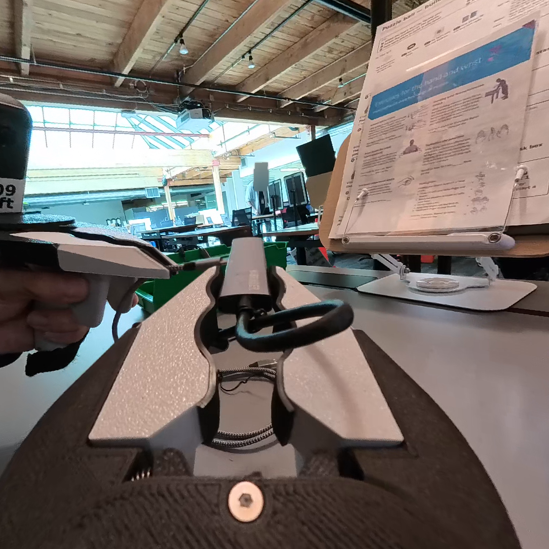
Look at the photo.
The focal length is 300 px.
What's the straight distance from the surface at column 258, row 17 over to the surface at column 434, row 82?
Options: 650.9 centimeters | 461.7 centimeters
461.7 centimeters

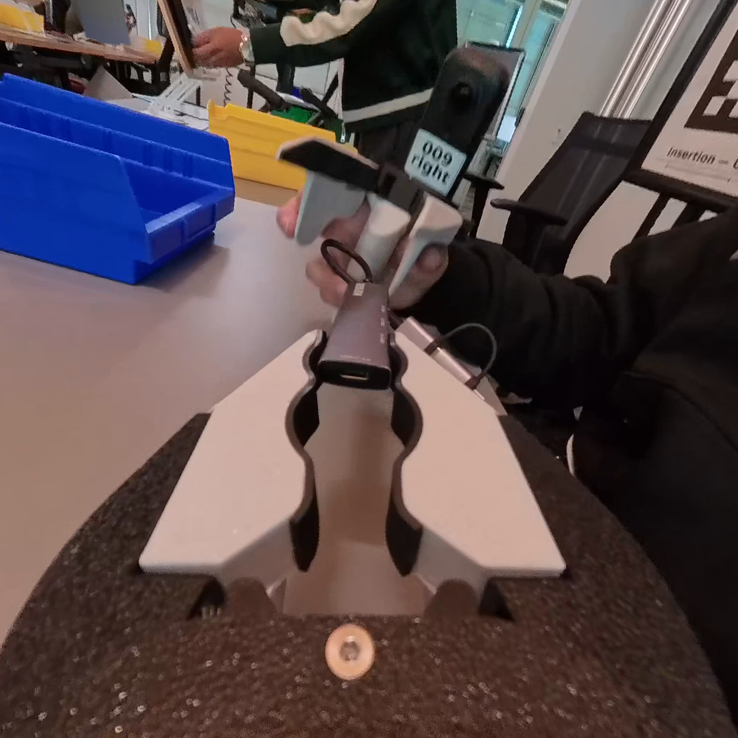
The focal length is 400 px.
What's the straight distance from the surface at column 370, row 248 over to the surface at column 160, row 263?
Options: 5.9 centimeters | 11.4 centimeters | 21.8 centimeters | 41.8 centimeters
21.8 centimeters

